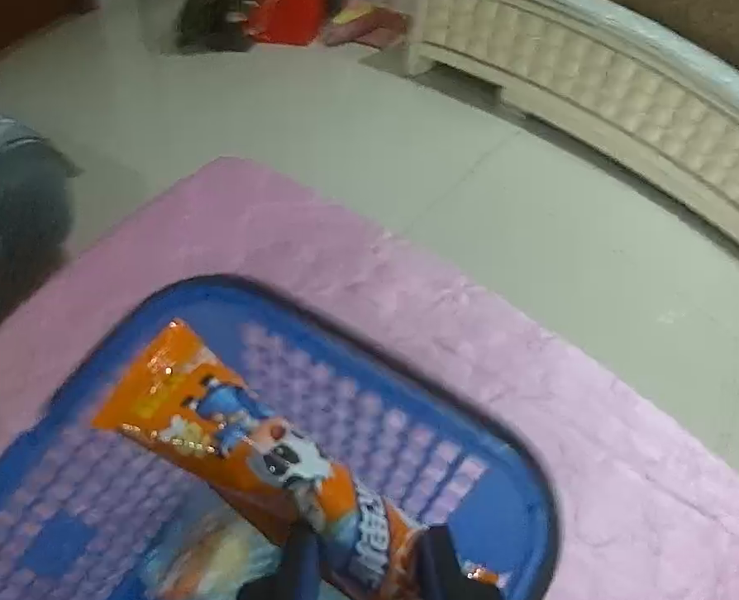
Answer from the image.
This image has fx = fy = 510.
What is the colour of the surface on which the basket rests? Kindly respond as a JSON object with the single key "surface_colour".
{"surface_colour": "pink"}
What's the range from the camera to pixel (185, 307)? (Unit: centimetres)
18.8 cm.
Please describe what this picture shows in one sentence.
A shiny orange packet with cartoon artwork lies in a blue plastic basket on a pink surface, with a pale floor and a cream-coloured piece of furniture beyond, and the dark tips of a gripper at the bottom edge.
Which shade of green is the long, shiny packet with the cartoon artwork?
It is orange, not green.
